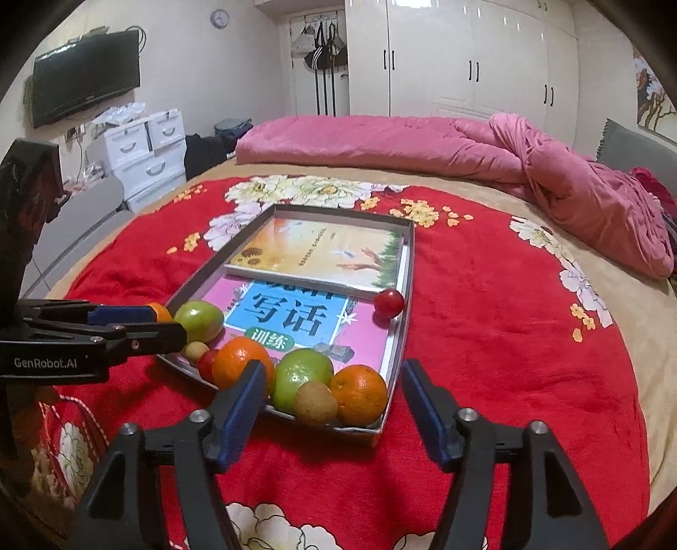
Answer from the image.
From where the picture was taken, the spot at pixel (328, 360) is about 0.184 m away.
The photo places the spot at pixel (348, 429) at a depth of 0.145 m.
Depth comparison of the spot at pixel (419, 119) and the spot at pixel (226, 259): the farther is the spot at pixel (419, 119).
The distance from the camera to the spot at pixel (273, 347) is 0.228 m.
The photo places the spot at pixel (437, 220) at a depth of 0.386 m.
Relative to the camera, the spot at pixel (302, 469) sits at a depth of 0.152 m.
